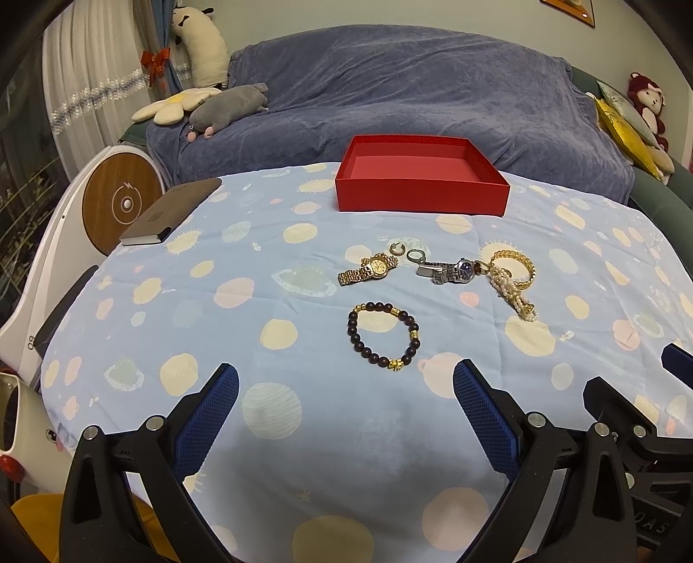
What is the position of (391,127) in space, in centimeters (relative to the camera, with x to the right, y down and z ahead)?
(14.8, -55.6, 78.0)

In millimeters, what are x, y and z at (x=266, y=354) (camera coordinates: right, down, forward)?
(-69, 53, 217)

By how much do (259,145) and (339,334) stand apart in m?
0.925

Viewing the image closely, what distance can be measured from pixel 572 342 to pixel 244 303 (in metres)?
0.330

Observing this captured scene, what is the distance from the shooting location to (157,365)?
0.211m

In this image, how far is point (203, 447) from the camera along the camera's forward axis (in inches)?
2.78

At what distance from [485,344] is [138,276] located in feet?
1.480

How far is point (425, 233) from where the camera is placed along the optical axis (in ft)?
1.020

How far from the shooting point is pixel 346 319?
0.235 meters

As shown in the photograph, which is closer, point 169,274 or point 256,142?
point 169,274

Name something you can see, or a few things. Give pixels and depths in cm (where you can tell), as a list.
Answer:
- empty red box (421, 190): 32.4 cm
- light blue cloth (277, 303): 25.6 cm
- dark bead bracelet (383, 337)
- brown notebook (171, 212): 40.7 cm
- pearl bracelet (513, 295)
- blue cover (412, 95): 94.7 cm

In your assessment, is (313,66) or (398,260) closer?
(398,260)

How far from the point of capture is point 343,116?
0.837 metres

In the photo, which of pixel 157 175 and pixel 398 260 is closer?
pixel 398 260

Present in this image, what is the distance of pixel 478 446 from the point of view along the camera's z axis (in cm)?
14.7

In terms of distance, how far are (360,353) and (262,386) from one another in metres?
0.083

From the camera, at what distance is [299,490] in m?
0.139

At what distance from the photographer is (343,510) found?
0.422 ft
